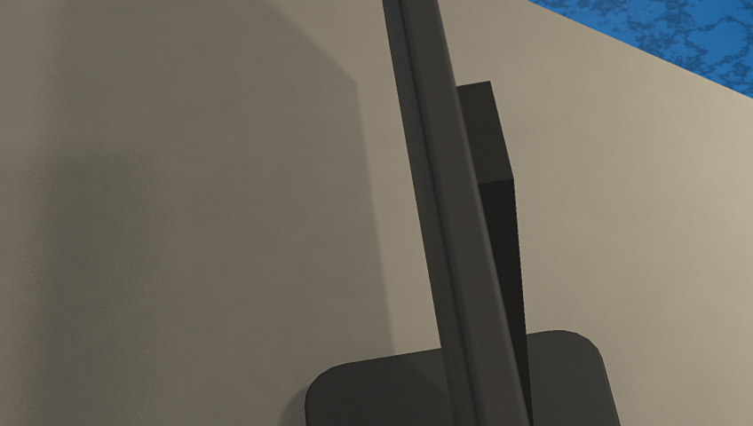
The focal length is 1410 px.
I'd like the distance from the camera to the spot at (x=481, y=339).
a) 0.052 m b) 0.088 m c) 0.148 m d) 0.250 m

d

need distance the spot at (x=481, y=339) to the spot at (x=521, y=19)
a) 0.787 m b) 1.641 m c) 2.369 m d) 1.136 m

a

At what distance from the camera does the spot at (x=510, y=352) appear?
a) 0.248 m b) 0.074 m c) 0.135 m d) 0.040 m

a

